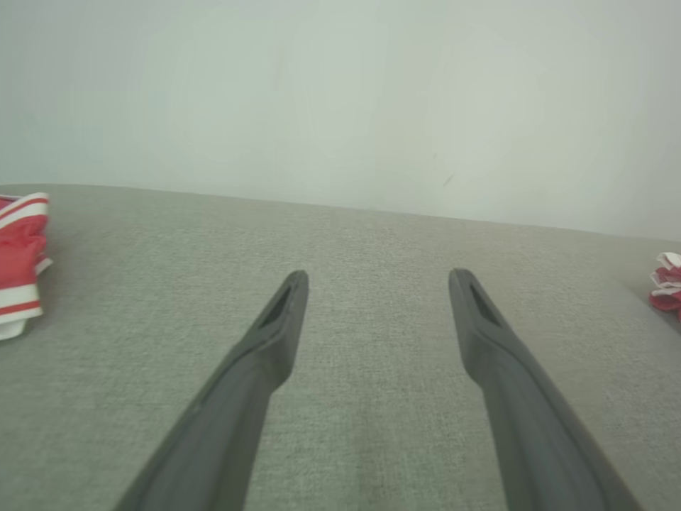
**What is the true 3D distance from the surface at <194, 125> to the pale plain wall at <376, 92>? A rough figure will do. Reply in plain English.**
Roughly 0.26 meters in a straight line.

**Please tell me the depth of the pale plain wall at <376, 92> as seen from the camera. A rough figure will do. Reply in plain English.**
Around 0.49 meters.

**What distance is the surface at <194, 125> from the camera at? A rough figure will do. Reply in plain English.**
Depth: 0.50 meters.

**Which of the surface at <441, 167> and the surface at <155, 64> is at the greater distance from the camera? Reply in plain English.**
It would be the surface at <441, 167>.

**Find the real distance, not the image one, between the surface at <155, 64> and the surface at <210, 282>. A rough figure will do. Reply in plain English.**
About 0.37 meters.

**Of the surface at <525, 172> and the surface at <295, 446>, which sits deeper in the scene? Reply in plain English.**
The surface at <525, 172> is further.

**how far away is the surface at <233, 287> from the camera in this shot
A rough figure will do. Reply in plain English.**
0.24 meters, roughly.

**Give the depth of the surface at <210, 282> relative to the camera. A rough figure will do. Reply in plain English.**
It's roughly 0.24 meters from the lens.

